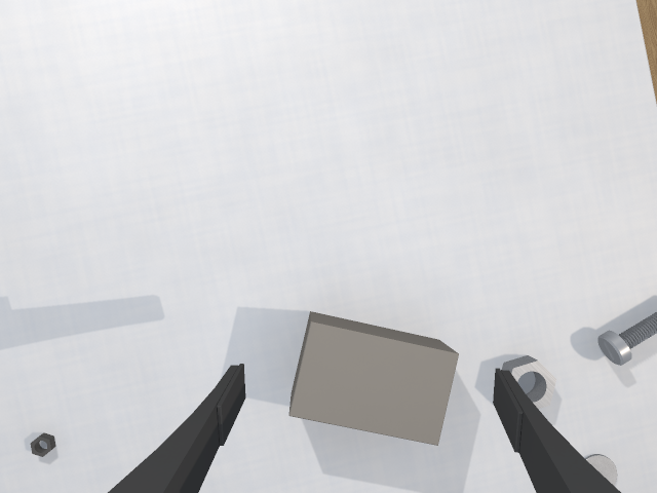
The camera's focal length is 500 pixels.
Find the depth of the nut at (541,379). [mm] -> 274 mm
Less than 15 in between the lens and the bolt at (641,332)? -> yes
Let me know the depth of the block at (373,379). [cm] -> 24.1 cm
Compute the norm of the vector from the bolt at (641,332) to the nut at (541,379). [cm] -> 6.1 cm
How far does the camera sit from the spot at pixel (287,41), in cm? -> 27.5 cm
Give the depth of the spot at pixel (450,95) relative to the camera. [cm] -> 28.0 cm
